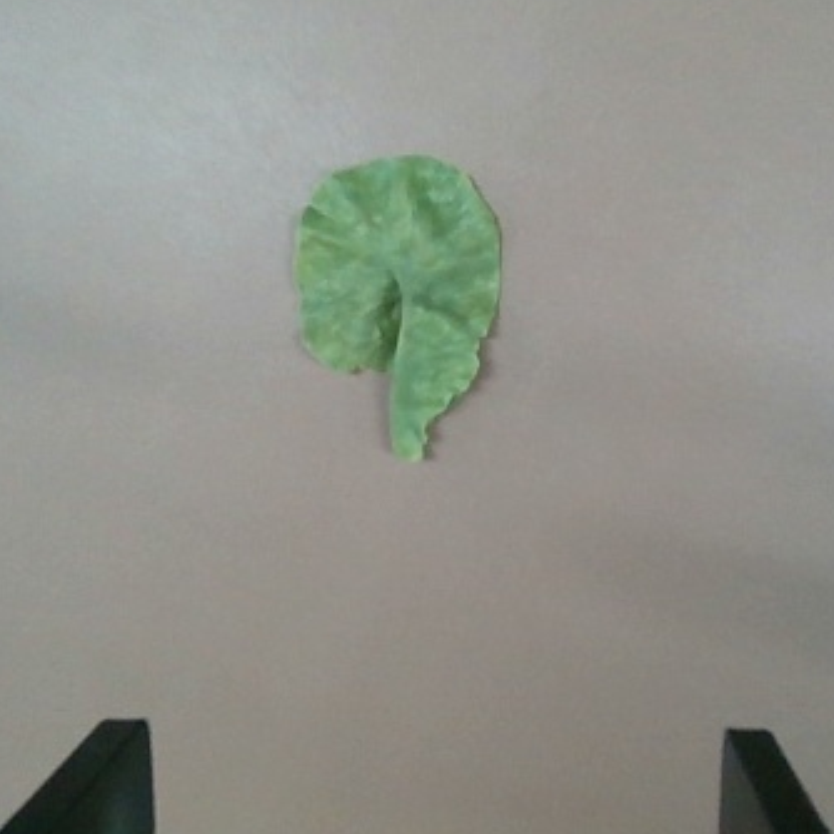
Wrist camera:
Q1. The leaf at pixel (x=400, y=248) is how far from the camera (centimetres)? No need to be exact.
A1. 48 centimetres

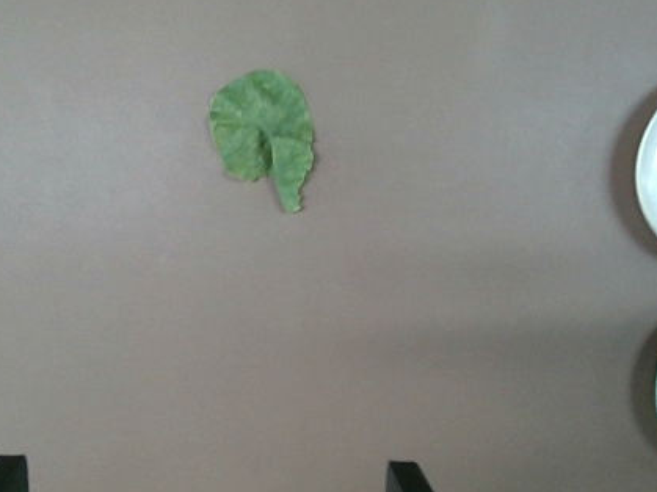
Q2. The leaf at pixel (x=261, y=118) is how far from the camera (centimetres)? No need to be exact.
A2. 63 centimetres

